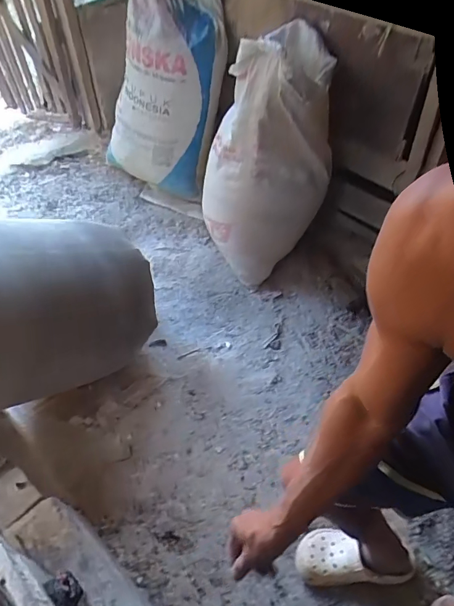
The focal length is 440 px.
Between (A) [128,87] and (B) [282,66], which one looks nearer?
(B) [282,66]

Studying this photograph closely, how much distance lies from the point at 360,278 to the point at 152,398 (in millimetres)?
735

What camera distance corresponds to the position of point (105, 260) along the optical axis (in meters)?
1.015

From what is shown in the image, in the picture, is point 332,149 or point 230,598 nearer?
point 230,598

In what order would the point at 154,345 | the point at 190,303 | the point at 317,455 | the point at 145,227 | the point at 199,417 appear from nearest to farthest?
1. the point at 317,455
2. the point at 199,417
3. the point at 154,345
4. the point at 190,303
5. the point at 145,227

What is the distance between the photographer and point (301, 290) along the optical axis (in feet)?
4.806

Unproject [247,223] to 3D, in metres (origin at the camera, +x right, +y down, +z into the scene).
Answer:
(0.062, -0.247, 1.364)

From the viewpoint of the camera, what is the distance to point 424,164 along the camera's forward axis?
50.45 inches

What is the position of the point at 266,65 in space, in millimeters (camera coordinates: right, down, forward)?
(96, -579, 1069)

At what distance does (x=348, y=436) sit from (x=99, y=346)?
68.1cm

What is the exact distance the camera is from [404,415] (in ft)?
1.528

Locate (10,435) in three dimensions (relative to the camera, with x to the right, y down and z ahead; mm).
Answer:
(-511, 312, 1032)

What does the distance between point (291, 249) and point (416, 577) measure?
981 millimetres

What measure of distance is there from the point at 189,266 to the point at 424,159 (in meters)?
0.801

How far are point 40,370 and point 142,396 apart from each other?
34.0cm

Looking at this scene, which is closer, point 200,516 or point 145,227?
point 200,516

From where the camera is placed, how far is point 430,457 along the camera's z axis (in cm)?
57.2

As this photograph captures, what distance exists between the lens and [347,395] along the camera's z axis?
48.3 centimetres

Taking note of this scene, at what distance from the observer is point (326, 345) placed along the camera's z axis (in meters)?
1.321

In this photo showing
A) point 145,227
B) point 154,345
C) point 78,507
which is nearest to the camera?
point 78,507

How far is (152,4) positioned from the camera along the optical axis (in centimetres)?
139.2

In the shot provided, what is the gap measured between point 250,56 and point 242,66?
4.1 centimetres

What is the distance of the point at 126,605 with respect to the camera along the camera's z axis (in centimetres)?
74.8
